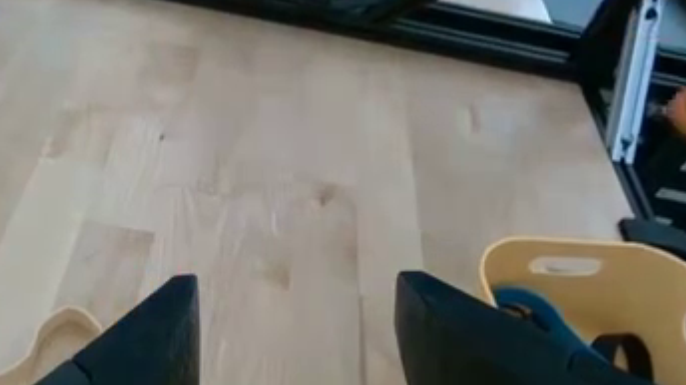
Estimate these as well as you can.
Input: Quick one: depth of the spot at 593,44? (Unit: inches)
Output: 26.1 in
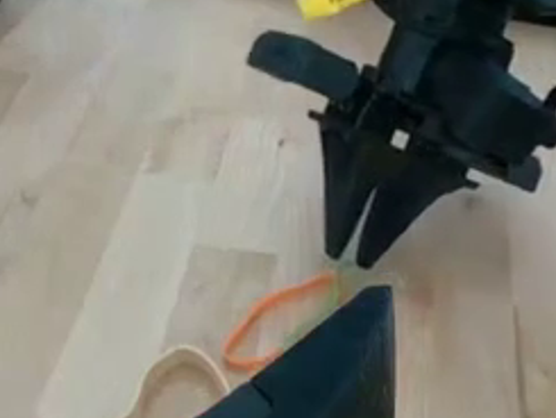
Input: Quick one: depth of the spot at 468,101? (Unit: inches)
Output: 13.7 in
